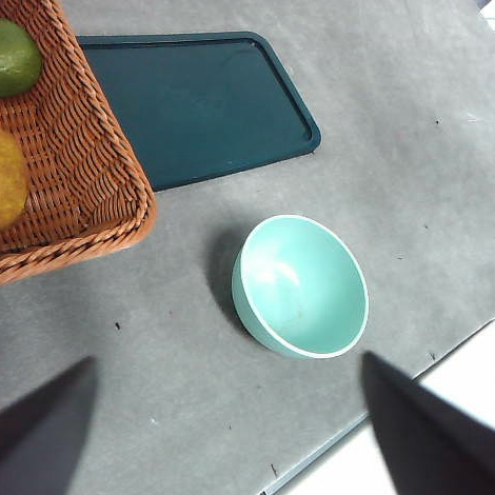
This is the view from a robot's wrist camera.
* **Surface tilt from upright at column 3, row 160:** 73 degrees
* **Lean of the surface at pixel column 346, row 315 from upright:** 26 degrees
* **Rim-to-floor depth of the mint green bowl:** 5.2 centimeters
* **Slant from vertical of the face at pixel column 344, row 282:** 20 degrees
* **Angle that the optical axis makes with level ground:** 51 degrees
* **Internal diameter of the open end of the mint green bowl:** 11.4 centimeters
